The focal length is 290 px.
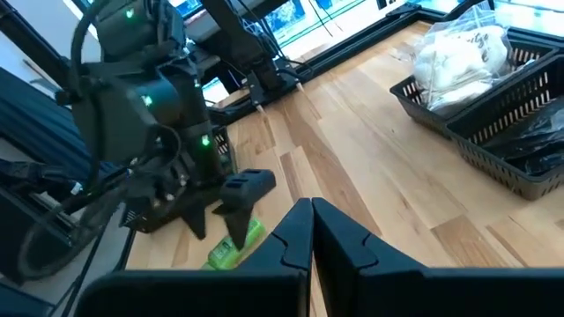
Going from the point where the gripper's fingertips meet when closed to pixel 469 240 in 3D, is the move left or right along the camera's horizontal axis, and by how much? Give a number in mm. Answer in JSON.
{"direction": "right", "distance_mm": 165}

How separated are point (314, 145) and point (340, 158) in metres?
0.068

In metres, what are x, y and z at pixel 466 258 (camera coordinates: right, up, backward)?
(0.167, -0.093, -0.265)

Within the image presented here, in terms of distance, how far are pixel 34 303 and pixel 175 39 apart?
259.8 centimetres

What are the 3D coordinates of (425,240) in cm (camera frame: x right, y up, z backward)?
(14.2, -8.5, -29.3)

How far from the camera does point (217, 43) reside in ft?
3.225

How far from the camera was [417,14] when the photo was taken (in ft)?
2.091

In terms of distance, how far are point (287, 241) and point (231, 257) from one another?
1.107 ft

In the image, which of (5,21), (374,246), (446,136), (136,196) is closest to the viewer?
(374,246)

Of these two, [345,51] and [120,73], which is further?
[345,51]

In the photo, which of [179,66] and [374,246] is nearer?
[374,246]

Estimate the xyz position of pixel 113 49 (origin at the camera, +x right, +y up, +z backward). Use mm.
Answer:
(-171, 107, -277)

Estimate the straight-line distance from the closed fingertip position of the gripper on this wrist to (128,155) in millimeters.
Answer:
186

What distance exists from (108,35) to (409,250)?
370 mm

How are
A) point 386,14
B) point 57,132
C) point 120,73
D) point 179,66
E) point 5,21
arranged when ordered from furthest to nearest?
point 57,132
point 386,14
point 5,21
point 179,66
point 120,73

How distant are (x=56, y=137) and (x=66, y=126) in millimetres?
189

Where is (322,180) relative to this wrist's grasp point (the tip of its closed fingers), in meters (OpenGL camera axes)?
(0.040, -0.013, -0.315)

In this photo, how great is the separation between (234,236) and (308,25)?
3.347 metres

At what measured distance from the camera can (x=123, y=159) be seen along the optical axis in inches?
9.11

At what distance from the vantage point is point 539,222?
0.847 feet

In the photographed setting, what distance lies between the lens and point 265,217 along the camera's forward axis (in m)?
0.421

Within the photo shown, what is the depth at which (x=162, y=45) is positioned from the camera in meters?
0.257

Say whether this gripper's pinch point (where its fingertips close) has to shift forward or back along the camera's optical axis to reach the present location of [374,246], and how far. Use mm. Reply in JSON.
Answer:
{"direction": "back", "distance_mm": 43}

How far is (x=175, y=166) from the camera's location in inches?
11.18

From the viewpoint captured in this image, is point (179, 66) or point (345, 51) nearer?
point (179, 66)

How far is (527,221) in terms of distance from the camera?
26.3cm

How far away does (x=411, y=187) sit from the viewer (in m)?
0.347
